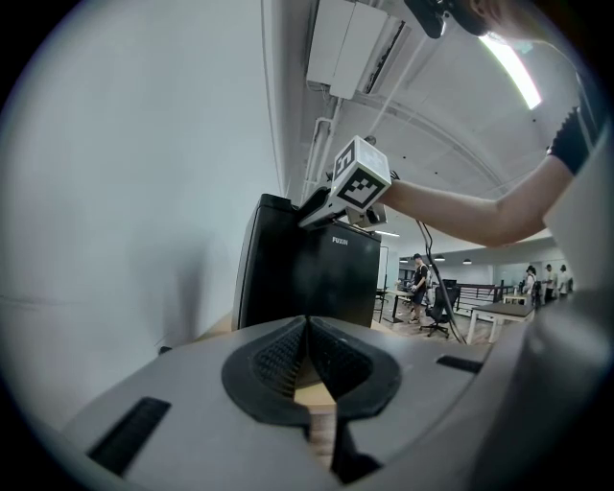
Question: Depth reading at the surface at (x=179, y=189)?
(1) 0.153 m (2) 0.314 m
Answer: 2

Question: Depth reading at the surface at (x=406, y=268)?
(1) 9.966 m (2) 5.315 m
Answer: 2

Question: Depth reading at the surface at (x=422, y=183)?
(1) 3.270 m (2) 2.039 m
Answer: 1

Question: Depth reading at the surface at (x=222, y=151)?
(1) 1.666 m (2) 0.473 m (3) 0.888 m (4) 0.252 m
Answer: 2

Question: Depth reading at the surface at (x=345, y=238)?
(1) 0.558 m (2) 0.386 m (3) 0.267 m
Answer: 2

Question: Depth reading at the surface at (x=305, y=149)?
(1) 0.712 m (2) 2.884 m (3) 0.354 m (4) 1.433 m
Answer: 2

